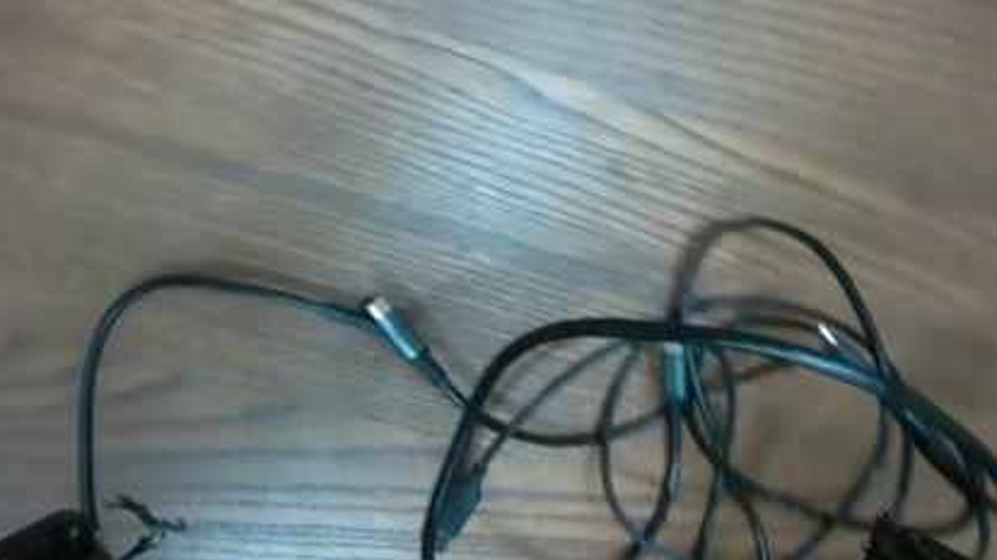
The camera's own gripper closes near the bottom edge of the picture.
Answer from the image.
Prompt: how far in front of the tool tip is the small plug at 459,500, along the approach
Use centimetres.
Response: 19.8 cm in the pointing direction.

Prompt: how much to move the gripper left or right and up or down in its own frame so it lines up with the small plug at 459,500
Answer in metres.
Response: Shift 0.014 m to the left and 0.168 m down.

